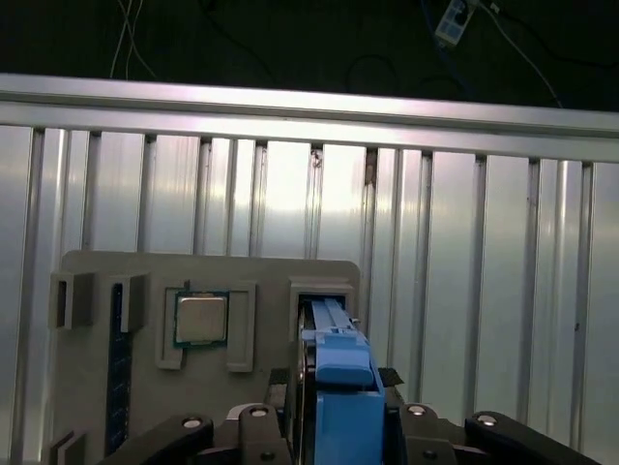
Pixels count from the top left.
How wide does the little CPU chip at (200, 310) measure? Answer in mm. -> 33 mm
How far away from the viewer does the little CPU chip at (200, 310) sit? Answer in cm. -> 25.5 cm
